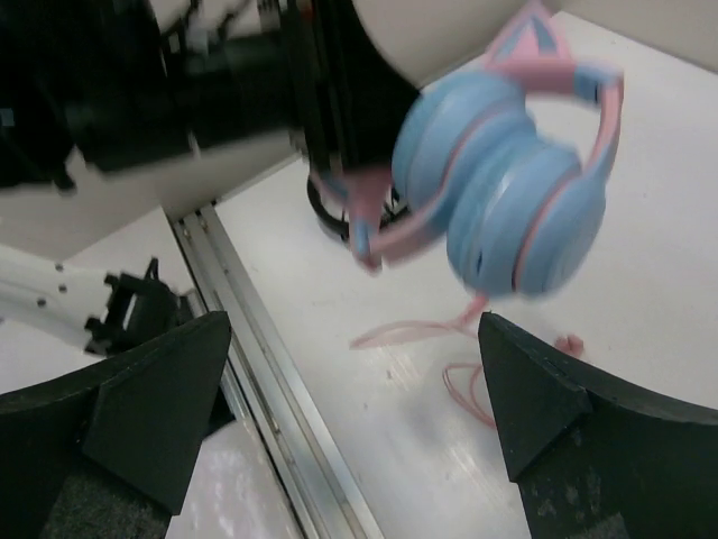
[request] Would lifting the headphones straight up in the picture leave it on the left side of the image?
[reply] no
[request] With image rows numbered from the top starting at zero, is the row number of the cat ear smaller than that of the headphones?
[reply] yes
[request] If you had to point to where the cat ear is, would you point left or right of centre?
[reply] right
